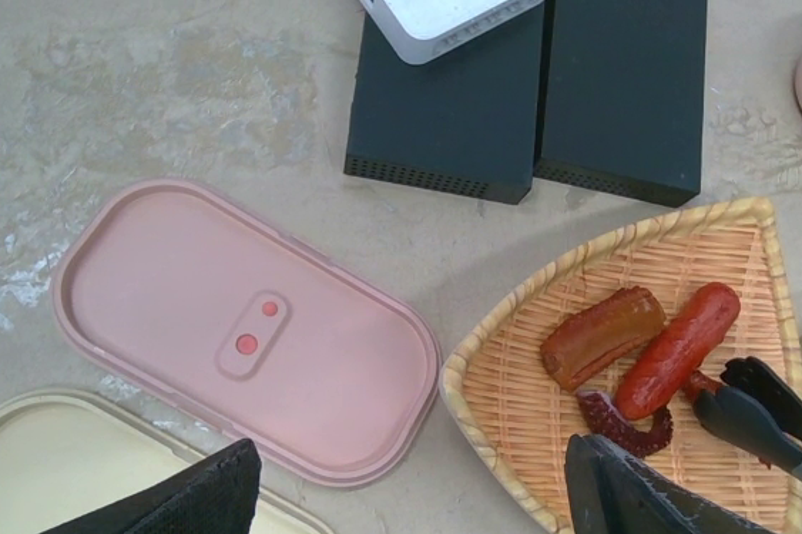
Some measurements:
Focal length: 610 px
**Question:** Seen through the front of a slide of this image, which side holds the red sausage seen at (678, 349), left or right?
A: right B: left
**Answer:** A

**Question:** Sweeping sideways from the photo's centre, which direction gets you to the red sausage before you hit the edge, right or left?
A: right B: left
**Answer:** A

